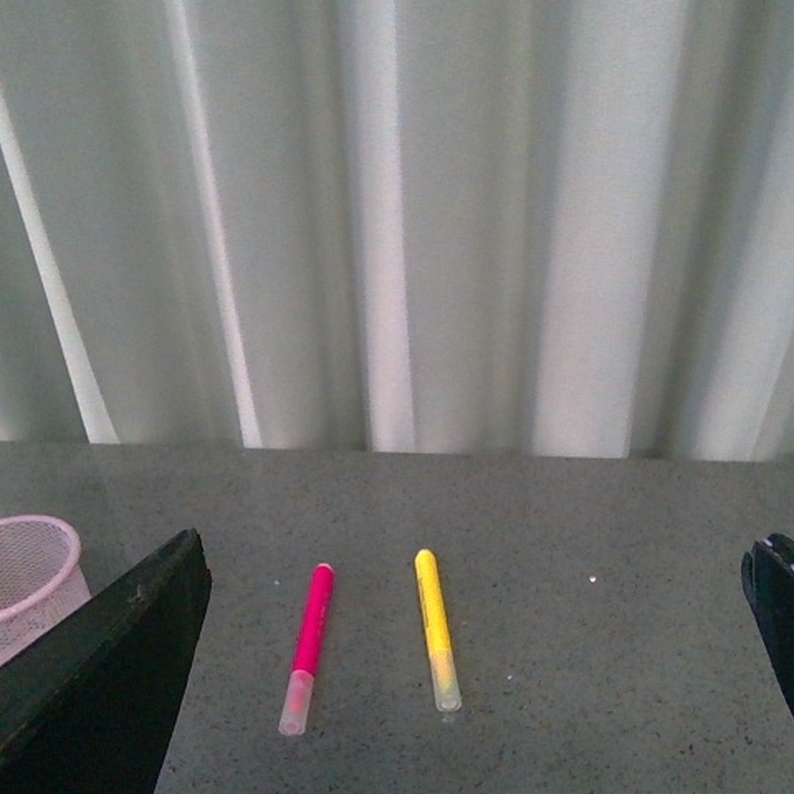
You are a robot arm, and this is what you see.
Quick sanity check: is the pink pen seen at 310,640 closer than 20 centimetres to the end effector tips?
No
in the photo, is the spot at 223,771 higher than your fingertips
No
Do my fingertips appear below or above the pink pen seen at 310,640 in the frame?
Above
